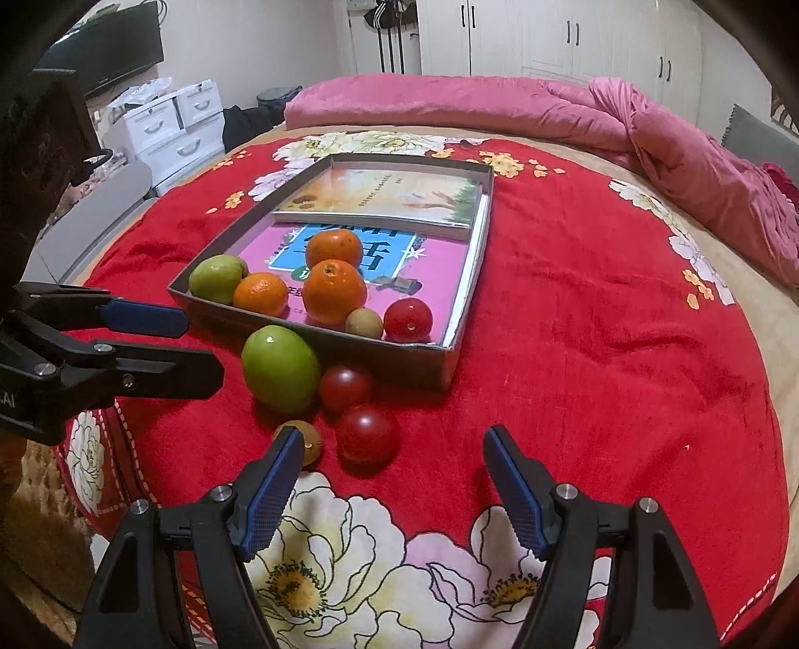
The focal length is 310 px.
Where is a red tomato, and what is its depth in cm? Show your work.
Pixel: (409, 318)
Edges: (383, 320), (432, 320)
Span in pixels = 432 - 383 = 49 px
Physical span ≈ 2.8 cm
Distance from the camera = focal length × physical span / span in pixels = 310 × 2.8 / 49 = 17.7 cm
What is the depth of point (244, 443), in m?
0.155
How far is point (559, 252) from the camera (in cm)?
23.4
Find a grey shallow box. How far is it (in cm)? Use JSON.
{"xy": [417, 366], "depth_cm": 15.7}
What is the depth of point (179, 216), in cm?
34.2
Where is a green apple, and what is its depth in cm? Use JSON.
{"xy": [281, 368], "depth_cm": 14.9}
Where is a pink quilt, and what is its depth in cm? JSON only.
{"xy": [605, 127], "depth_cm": 44.3}
